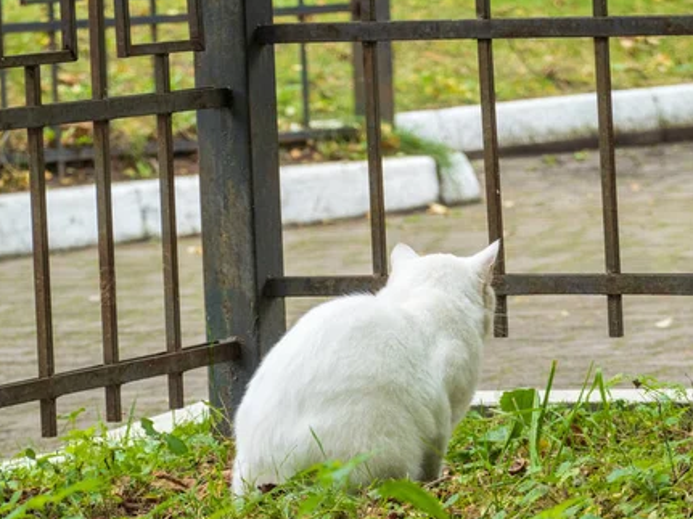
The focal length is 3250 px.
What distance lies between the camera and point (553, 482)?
7.08 metres

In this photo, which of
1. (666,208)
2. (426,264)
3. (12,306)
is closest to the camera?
(426,264)

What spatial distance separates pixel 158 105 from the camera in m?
8.90

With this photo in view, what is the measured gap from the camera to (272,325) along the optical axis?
9.57m

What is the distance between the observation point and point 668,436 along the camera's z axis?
839 centimetres

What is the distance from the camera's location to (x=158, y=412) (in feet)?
37.4

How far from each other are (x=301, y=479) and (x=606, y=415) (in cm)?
160

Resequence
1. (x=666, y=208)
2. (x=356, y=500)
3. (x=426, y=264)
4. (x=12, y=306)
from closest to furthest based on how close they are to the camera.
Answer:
(x=356, y=500) < (x=426, y=264) < (x=12, y=306) < (x=666, y=208)

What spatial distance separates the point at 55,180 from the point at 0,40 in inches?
428

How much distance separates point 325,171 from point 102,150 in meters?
10.4

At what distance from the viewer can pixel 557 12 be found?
26801 millimetres

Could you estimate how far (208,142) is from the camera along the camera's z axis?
31.1 ft

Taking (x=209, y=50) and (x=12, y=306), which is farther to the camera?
(x=12, y=306)

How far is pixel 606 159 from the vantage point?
358 inches

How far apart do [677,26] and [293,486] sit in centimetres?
233

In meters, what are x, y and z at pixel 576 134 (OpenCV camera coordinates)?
(1.62, -0.88, 22.89)

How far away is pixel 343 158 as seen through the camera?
20115 mm

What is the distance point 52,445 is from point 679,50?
16485 millimetres

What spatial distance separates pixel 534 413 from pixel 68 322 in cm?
627

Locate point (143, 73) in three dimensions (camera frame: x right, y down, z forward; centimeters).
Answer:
(-139, -128, 2225)

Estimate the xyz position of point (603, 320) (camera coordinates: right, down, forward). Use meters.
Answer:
(1.12, 0.27, 14.12)

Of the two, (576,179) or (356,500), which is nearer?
(356,500)

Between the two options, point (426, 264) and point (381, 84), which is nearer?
point (426, 264)
